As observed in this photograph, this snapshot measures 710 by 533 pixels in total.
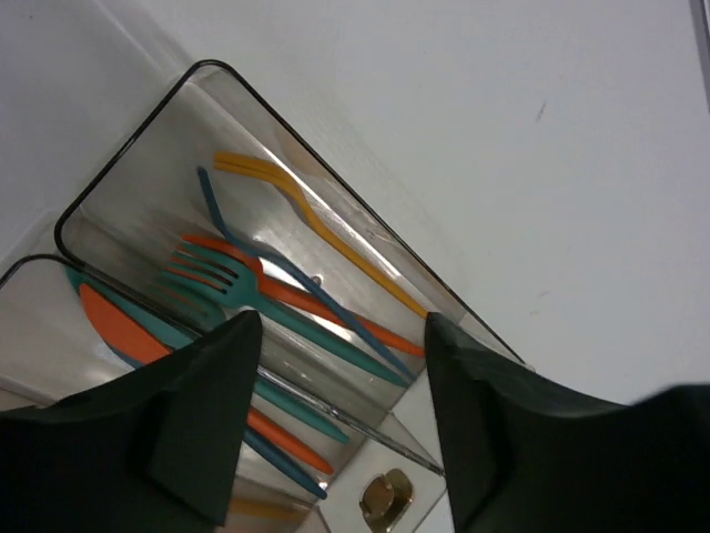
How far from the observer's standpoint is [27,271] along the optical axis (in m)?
0.173

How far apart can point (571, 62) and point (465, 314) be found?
0.179 m

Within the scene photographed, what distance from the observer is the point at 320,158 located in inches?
8.52

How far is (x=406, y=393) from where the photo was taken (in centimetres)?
28.8

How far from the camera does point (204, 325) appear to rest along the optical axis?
0.210m

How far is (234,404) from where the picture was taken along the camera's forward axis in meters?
0.121

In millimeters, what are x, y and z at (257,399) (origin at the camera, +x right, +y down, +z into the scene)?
(-53, 72, 238)

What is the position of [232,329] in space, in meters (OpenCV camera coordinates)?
(-0.035, 0.017, 0.122)

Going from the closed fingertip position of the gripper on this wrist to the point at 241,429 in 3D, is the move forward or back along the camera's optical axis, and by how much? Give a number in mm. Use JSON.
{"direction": "back", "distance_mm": 22}

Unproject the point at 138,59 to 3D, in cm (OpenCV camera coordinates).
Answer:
(-8.7, -8.5, 17.1)

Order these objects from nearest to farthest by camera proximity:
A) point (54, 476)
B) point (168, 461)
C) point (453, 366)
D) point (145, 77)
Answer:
point (54, 476)
point (168, 461)
point (453, 366)
point (145, 77)

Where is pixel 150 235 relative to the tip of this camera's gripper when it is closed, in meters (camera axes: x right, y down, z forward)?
(-0.085, -0.031, 0.041)

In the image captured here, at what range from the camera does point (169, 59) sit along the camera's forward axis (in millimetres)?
176

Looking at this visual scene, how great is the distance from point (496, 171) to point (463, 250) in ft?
0.178

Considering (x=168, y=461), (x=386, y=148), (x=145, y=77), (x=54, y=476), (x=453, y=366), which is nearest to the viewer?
(x=54, y=476)

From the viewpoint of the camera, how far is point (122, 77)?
0.560 ft

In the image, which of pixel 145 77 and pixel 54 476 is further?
pixel 145 77

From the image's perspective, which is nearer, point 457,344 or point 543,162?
point 457,344

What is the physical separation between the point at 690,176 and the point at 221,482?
449 mm

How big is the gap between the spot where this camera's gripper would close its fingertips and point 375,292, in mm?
107

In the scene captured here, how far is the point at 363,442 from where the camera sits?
0.284 meters

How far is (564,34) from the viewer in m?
0.266

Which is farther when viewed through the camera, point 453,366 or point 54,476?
point 453,366

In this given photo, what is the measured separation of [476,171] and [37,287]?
235mm

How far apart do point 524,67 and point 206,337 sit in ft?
0.813

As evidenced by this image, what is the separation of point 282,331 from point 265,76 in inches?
5.04

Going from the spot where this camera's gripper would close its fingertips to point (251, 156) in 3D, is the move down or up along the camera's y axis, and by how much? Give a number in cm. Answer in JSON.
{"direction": "up", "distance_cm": 7.0}
